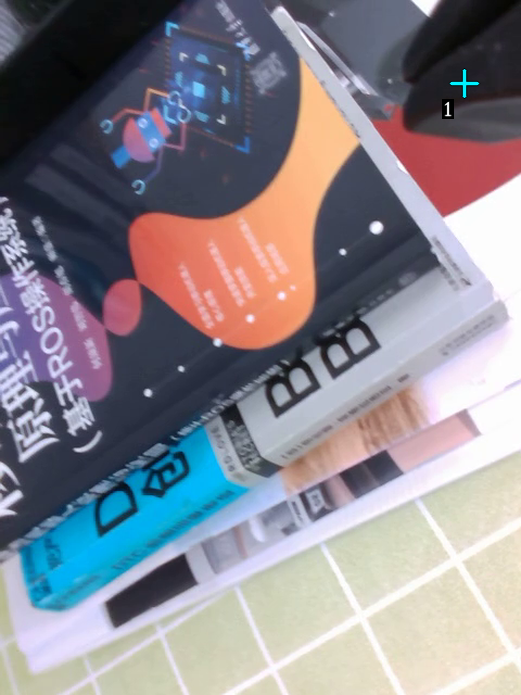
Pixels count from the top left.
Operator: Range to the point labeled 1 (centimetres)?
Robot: 9.1
